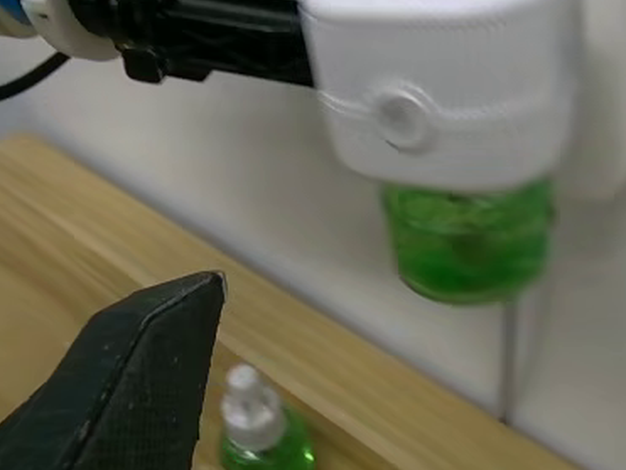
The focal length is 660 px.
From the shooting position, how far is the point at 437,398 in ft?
1.364

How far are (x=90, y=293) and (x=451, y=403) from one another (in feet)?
0.982

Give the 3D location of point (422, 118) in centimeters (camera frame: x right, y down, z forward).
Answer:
(2.3, -2.4, 13.4)

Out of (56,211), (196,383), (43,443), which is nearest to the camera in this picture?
(43,443)

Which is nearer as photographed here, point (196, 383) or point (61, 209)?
point (196, 383)

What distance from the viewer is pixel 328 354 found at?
0.451 meters

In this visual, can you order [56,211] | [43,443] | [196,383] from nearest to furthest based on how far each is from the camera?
[43,443] < [196,383] < [56,211]

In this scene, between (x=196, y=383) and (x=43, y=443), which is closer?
(x=43, y=443)

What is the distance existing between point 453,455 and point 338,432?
71mm

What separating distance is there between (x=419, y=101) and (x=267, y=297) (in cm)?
36.5

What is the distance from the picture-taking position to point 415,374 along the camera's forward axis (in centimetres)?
45.0

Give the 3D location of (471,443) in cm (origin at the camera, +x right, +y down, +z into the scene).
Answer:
(9.7, 12.8, 39.5)

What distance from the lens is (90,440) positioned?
0.065 m

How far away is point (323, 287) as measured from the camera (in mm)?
435

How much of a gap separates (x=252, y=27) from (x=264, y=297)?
1.042 feet

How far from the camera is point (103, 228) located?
601mm

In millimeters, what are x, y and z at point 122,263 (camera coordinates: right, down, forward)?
(-155, 24, 565)

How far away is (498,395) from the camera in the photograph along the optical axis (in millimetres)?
384

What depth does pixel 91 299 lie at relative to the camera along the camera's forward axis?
21.34 inches

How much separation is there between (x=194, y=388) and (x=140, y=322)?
0.019 meters

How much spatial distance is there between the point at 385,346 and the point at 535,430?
110mm

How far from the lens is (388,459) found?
1.294ft

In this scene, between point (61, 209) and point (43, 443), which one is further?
point (61, 209)
